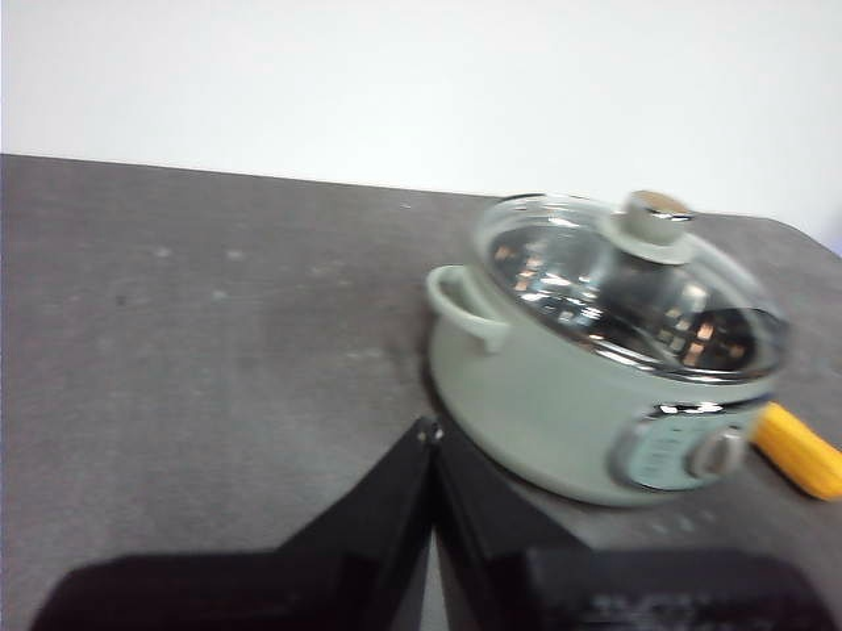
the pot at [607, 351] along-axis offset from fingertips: 205 millimetres
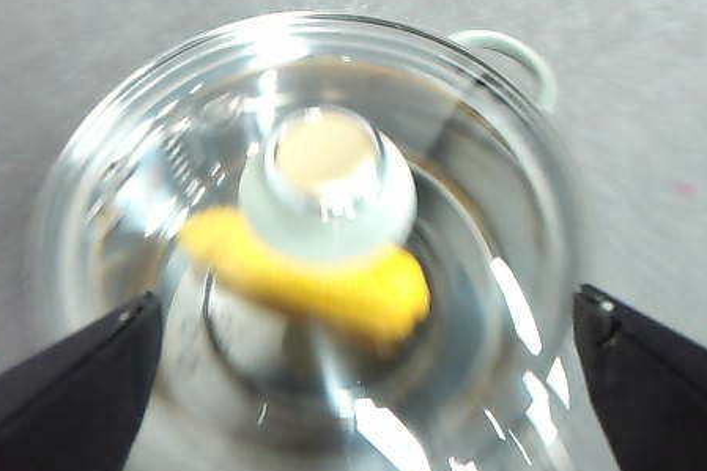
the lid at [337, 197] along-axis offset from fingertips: 137 millimetres
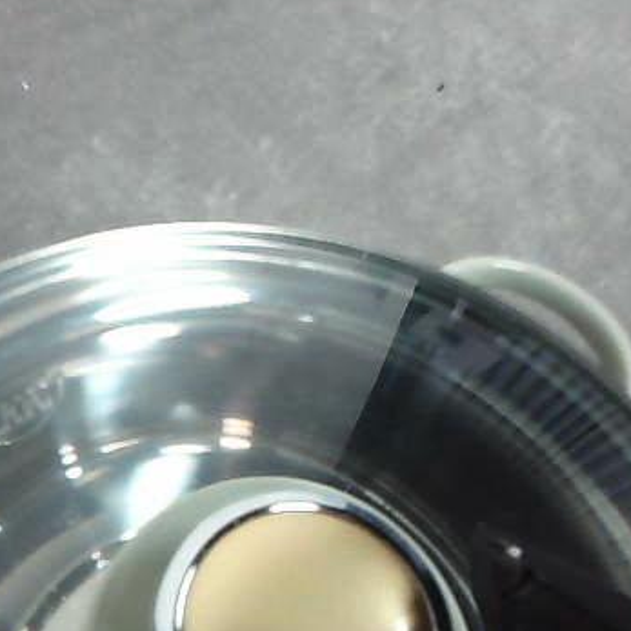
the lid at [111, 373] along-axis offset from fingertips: 104 millimetres
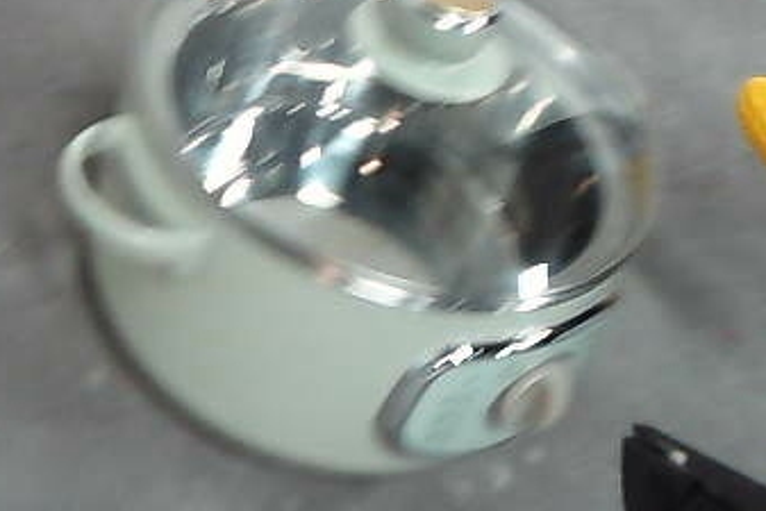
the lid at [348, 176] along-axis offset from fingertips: 435 millimetres
